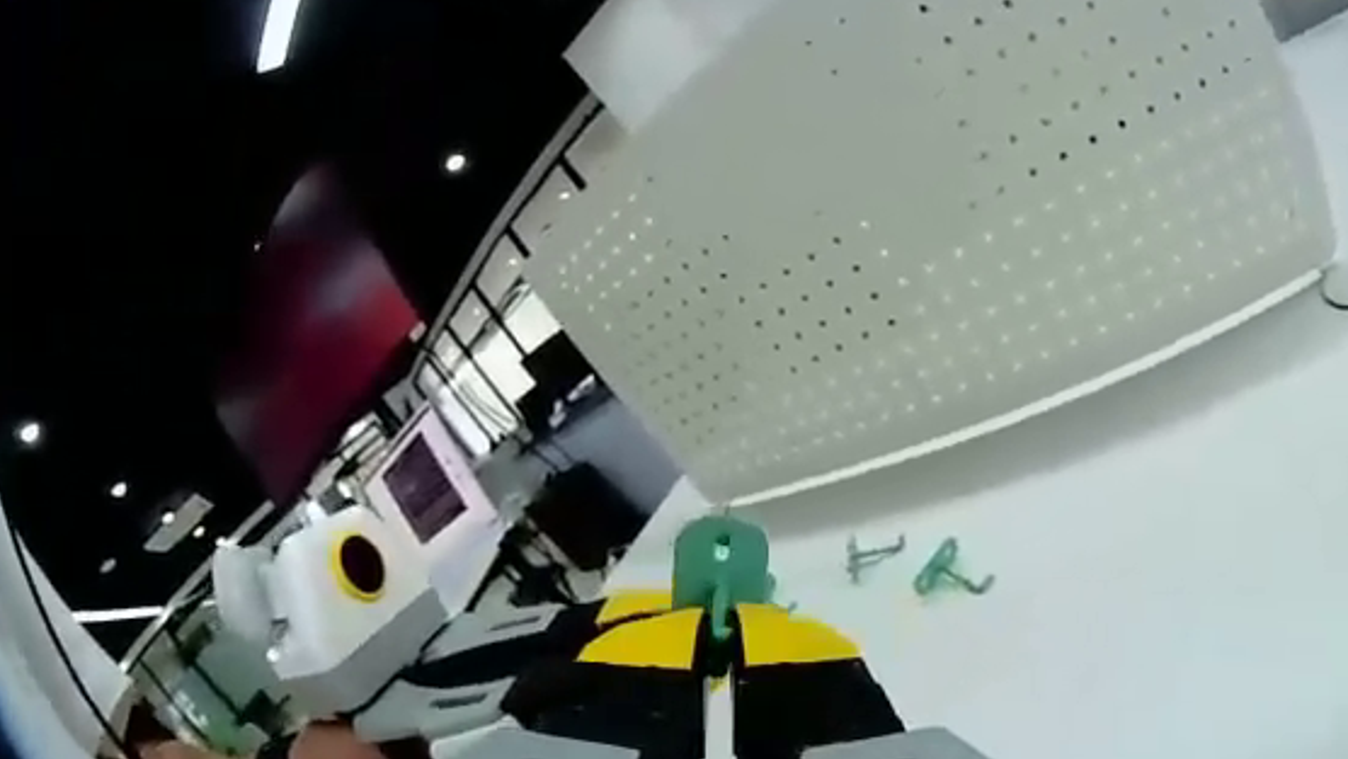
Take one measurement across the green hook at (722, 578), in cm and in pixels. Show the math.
Actual size ≈ 2.6 cm
Edges: (672, 578), (772, 578)
Apparent size = 772 − 672 = 100 px
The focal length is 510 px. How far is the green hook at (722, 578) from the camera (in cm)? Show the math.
Distance from the camera = focal length × actual size ÷ apparent size = 510 × 2.6 ÷ 100 = 13.3 cm
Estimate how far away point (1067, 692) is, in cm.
17.0
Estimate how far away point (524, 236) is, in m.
4.481
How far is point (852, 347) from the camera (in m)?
0.417
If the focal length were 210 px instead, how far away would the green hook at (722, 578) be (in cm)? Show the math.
Distance from the camera = focal length × actual size ÷ apparent size = 210 × 2.6 ÷ 100 = 5.5 cm
